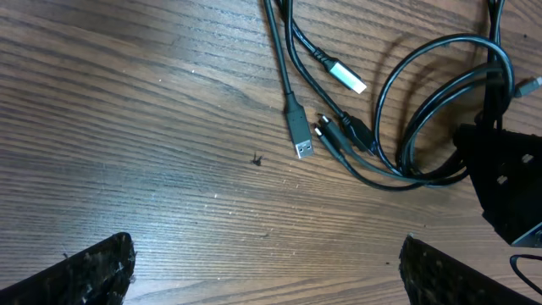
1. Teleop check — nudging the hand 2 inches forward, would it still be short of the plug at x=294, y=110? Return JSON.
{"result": true}
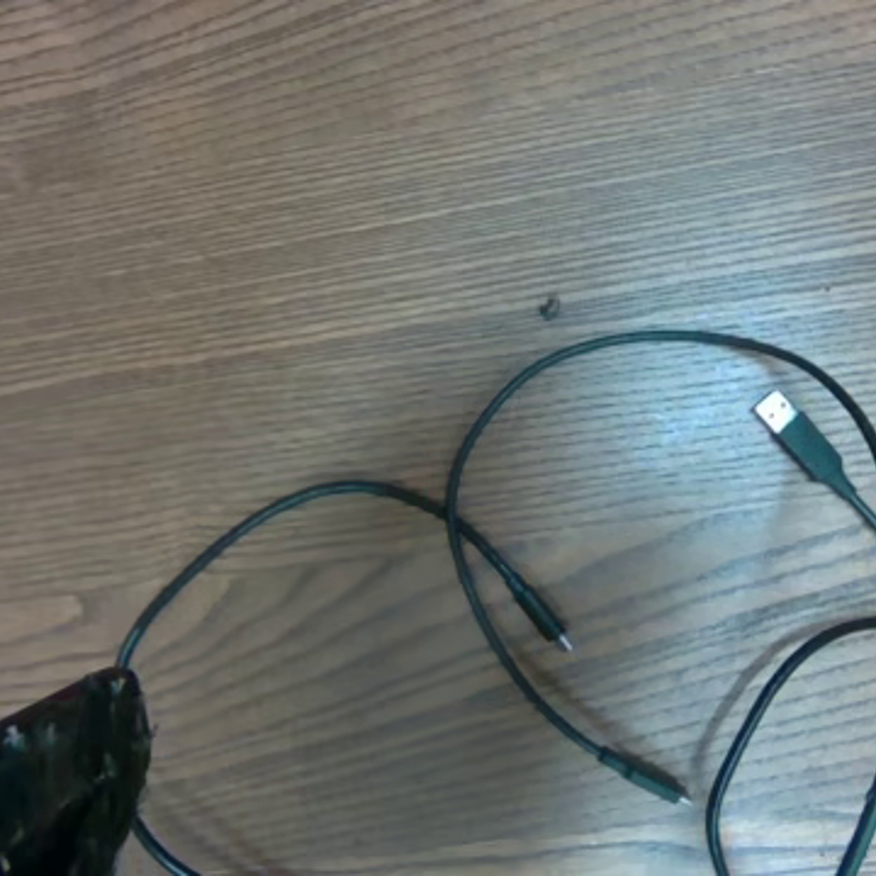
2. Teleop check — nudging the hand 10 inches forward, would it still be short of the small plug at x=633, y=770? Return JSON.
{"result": false}
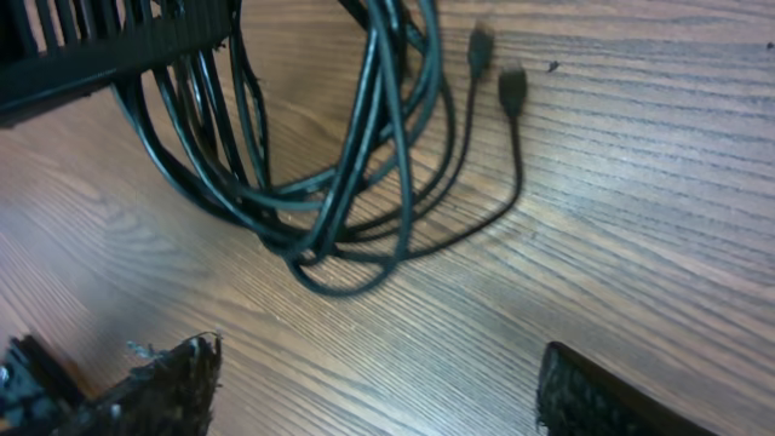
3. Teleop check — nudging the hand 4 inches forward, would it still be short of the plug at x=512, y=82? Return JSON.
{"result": true}
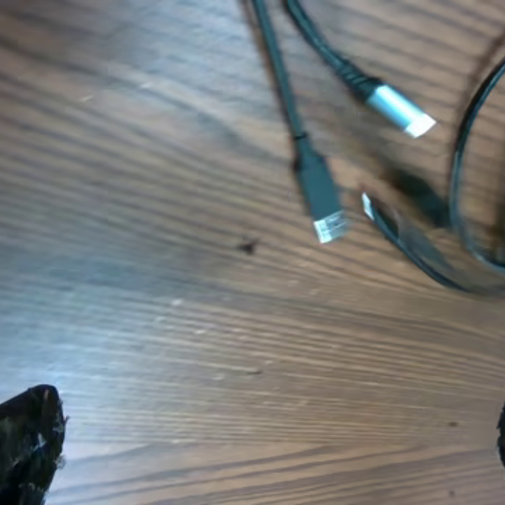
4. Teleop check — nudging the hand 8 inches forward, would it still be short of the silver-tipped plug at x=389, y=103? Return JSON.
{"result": false}
